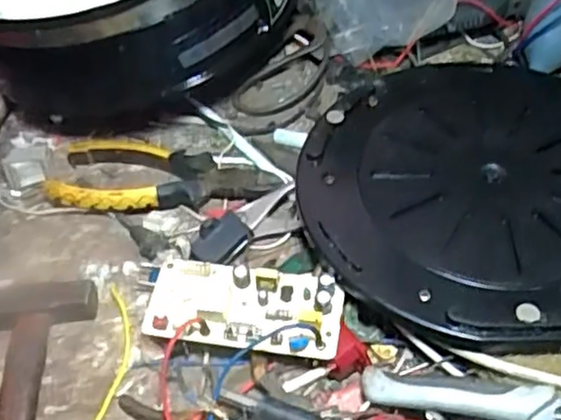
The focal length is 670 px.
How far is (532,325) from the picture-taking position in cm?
35.6

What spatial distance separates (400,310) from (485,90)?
20.5 cm

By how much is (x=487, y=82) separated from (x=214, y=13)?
210 millimetres

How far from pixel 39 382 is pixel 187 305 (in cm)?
9.6

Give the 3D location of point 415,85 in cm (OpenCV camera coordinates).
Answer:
(10.2, -9.5, 50.3)

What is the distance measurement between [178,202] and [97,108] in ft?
0.29

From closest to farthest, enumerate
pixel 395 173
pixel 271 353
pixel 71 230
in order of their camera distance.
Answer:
1. pixel 271 353
2. pixel 395 173
3. pixel 71 230

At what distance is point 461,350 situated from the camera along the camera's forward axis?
1.211 feet

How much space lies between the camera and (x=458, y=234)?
406 millimetres

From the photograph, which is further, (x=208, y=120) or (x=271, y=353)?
(x=208, y=120)

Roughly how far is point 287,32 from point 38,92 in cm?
20.7

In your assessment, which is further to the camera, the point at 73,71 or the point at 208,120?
the point at 208,120

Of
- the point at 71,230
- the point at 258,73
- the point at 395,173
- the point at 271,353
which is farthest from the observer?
the point at 258,73

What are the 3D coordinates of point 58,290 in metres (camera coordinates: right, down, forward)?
(-0.142, 0.051, 0.450)

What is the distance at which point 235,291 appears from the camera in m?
0.41

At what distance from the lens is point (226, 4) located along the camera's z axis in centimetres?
46.8

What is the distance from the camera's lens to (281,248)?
1.544 ft

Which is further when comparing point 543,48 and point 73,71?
point 543,48

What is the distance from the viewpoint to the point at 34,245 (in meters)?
0.49

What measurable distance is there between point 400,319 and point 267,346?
77mm

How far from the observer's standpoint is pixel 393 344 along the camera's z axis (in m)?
0.41

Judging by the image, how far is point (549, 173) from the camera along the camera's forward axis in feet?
1.43

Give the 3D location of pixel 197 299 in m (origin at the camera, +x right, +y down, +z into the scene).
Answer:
(-0.049, 0.053, 0.410)
